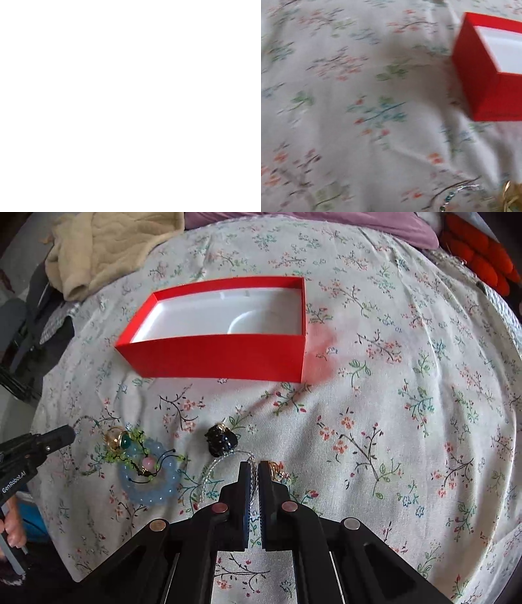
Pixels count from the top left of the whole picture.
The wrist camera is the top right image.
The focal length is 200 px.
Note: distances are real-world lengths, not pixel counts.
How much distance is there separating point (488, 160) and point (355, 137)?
103 mm

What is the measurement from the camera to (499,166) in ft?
0.545

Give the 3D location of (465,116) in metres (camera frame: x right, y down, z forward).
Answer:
(0.062, 0.008, 0.193)

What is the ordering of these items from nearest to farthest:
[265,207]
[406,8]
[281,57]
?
[265,207] < [281,57] < [406,8]

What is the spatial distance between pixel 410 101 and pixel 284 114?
0.110 metres

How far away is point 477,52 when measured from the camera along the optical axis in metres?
0.187

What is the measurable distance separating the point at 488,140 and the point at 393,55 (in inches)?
4.80

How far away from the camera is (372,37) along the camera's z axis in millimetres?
255

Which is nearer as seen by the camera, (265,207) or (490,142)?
(265,207)

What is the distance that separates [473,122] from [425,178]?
0.071 metres

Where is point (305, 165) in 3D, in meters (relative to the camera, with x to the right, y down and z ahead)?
(-0.064, 0.040, 0.162)

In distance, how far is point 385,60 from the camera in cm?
22.9

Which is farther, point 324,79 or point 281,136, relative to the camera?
point 324,79

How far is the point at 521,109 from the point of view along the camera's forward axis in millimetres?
183

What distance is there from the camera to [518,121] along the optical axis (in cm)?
19.6

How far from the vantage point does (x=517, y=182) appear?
0.158 metres

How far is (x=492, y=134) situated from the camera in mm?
185
